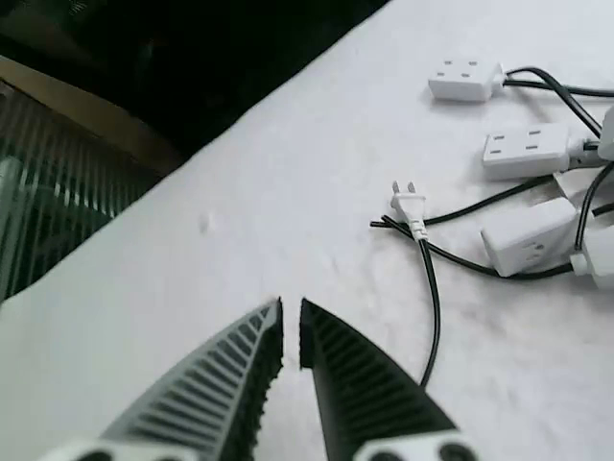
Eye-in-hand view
Operator: Given pixel (422, 427) and pixel (578, 180), return the one closer to the camera. Answer in JSON.
Robot: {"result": "pixel (422, 427)"}
Operator: Given pixel (184, 197) and pixel (457, 230), return the one closer to the camera. Answer in JSON.
Robot: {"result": "pixel (457, 230)"}
Operator: Given pixel (133, 396) and pixel (592, 63), return the one closer to the camera. Answer in JSON.
Robot: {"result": "pixel (592, 63)"}
Operator: Distance of pixel (592, 63) relative to pixel (133, 396) (inches)? Round it. Answer in JSON.
Robot: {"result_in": 17}
Operator: What is the distance between pixel (457, 230) and pixel (184, 197), measured point to point (inches)? Round it. Answer in JSON.
Robot: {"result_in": 12}
